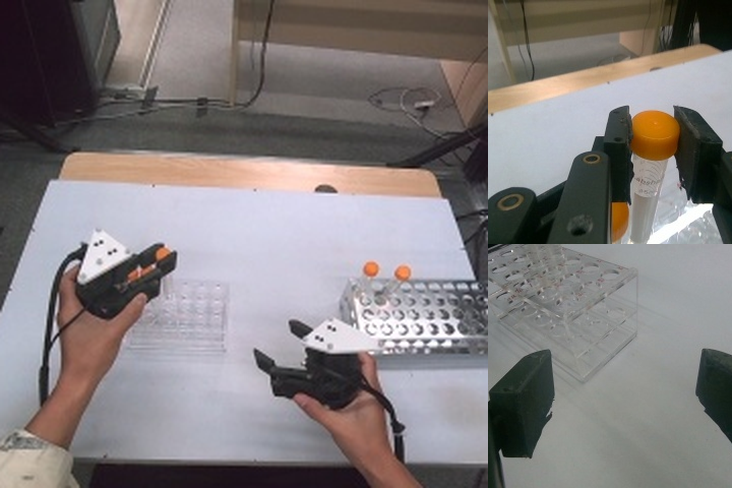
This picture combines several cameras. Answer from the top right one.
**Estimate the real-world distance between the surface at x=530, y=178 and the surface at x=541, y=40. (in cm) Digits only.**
140.2

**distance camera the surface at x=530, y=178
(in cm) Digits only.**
25.7

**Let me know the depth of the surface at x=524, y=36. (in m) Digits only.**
1.395

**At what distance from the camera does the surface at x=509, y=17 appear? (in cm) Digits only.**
131.2

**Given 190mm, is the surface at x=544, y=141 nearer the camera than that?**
no

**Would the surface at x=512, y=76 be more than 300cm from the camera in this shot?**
no

